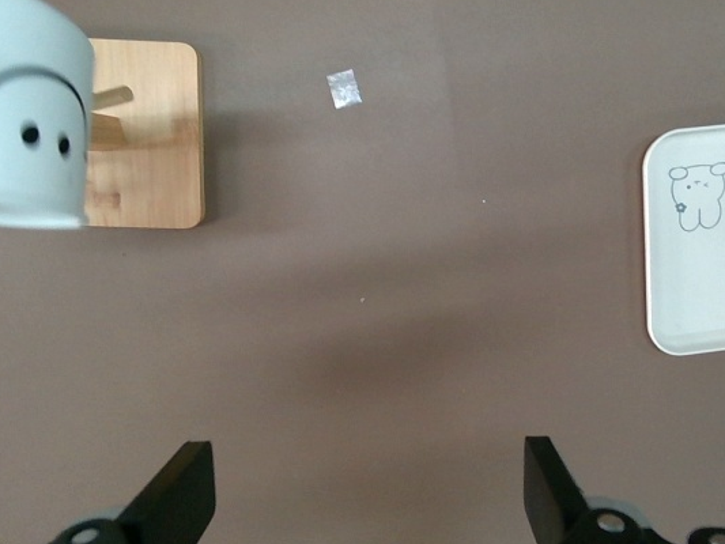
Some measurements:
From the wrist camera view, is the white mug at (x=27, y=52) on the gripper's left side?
yes
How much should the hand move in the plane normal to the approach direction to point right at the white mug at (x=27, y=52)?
Go 13.4 centimetres to the left and 13.5 centimetres up.
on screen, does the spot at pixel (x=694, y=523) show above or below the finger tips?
In the camera image, the spot at pixel (x=694, y=523) is below the finger tips.
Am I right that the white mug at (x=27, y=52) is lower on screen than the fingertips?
No.
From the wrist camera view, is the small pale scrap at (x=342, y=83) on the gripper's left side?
yes
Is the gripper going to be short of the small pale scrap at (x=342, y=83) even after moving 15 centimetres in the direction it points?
yes
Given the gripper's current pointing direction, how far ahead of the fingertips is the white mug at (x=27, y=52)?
Still 4.7 centimetres.
